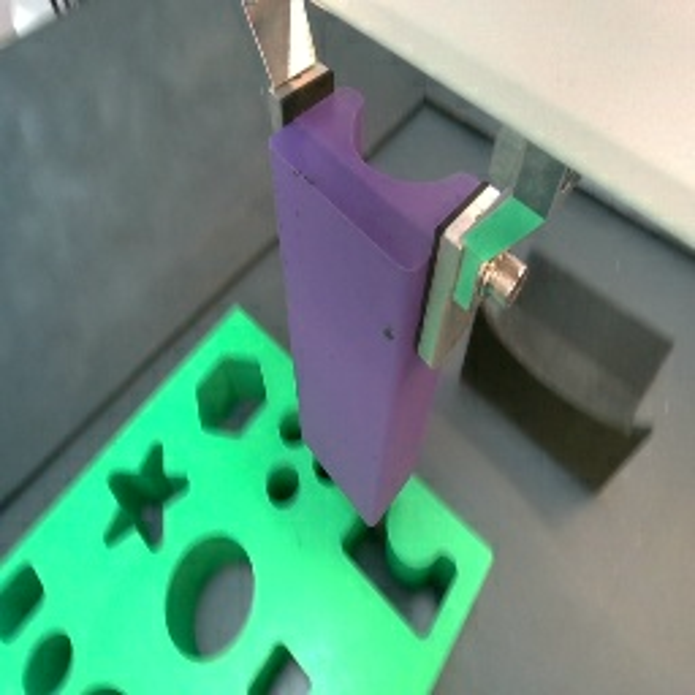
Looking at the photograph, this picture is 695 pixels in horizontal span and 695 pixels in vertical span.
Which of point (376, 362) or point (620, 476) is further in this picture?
point (620, 476)

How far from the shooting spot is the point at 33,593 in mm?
275

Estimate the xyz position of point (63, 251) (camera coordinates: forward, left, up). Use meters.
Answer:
(0.341, 0.223, 0.061)

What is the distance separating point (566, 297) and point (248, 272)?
11.47 inches

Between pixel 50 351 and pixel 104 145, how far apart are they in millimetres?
135

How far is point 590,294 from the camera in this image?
34.8 centimetres

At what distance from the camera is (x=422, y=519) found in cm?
26.0

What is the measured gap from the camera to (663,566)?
28.7cm

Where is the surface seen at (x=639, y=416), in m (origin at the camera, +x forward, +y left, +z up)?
(0.334, -0.238, -0.039)

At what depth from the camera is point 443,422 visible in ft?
1.13

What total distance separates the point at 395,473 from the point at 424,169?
1.131ft

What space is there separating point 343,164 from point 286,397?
190 mm

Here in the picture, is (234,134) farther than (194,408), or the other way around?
(234,134)

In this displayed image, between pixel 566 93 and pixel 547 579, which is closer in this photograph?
pixel 566 93

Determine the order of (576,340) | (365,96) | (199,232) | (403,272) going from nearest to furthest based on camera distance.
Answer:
(403,272) → (576,340) → (199,232) → (365,96)

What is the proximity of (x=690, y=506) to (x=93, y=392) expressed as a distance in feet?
1.53

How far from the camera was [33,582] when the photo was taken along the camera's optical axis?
27.1 cm

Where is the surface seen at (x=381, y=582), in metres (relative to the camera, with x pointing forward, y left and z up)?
(0.289, -0.029, -0.118)

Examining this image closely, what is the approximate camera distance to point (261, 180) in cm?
42.4

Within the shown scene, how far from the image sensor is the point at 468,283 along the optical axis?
10.8 cm

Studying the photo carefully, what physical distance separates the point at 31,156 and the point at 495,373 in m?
0.38

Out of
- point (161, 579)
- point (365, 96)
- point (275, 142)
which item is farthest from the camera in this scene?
point (365, 96)

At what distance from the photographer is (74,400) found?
34.8cm
